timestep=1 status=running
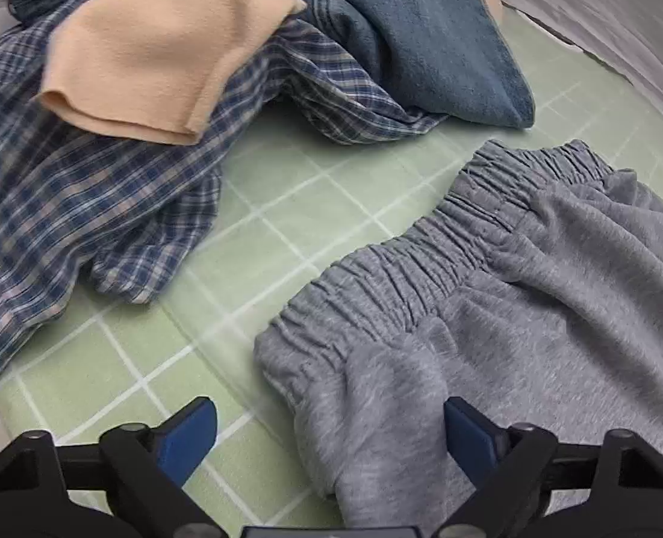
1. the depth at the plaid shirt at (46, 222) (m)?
0.149
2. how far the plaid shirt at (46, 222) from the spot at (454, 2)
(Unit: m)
0.327
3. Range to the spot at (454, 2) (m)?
0.306
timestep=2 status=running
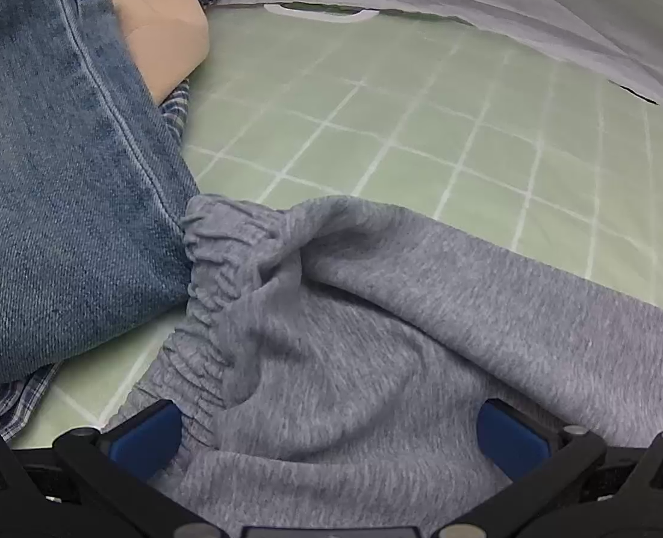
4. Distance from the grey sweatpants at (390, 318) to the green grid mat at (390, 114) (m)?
0.139
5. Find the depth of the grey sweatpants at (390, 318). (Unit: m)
0.158
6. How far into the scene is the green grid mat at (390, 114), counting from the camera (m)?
0.247
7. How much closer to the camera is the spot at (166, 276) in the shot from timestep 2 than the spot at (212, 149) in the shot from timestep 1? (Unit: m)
0.029
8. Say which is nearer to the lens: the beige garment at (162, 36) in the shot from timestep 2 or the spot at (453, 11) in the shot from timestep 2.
beige garment at (162, 36) in the shot from timestep 2
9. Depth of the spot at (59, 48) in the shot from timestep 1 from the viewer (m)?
0.123
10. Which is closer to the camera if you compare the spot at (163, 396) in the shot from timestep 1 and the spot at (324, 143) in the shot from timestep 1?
spot at (163, 396) in the shot from timestep 1
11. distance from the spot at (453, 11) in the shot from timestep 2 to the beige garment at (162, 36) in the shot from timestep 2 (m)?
0.230
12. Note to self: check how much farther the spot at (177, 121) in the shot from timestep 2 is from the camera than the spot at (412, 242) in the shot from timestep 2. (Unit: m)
0.050
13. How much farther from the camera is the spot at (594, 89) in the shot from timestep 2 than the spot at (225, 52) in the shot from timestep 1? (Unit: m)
0.111
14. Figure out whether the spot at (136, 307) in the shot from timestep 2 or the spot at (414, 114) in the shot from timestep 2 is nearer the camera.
spot at (136, 307) in the shot from timestep 2
